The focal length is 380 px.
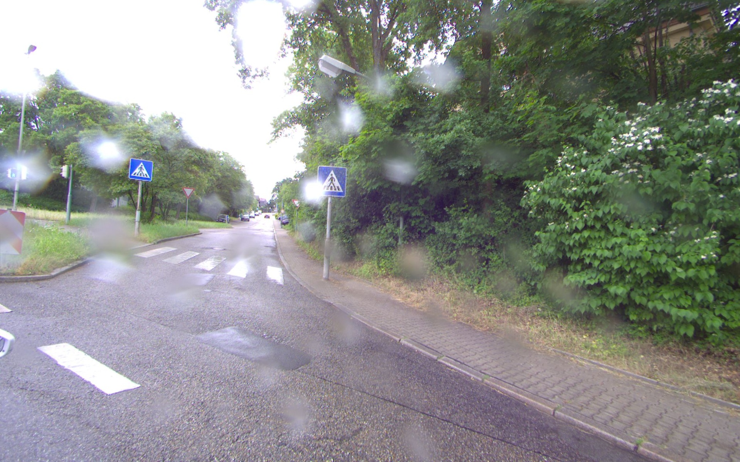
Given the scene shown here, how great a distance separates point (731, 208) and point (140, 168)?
1847cm

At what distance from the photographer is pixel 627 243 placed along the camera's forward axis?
5.39 m

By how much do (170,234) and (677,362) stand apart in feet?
65.3

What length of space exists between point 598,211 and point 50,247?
10913 mm

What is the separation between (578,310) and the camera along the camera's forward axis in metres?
6.31

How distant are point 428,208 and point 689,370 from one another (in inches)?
265

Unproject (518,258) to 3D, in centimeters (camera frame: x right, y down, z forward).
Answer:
(325, 36, 842)

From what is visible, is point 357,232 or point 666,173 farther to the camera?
point 357,232

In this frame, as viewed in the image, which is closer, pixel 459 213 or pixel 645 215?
pixel 645 215

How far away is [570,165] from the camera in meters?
6.04

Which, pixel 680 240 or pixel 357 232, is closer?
pixel 680 240

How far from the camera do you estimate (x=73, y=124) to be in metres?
39.6

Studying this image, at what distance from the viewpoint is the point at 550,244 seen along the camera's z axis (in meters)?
6.62

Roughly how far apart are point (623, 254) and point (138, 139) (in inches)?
771

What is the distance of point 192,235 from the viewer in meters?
23.2

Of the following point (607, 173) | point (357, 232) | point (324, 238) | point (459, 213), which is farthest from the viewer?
point (324, 238)

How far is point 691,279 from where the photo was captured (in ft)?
16.4

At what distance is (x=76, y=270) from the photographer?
814cm

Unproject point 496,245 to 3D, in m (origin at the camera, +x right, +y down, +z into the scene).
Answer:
(2.83, 0.08, 8.65)

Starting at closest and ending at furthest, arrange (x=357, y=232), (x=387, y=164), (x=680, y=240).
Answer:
(x=680, y=240) < (x=387, y=164) < (x=357, y=232)

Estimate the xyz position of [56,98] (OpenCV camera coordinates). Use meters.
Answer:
(-32.49, -14.21, 39.25)

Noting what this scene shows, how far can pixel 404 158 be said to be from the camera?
9660 mm

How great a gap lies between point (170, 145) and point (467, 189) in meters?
17.0
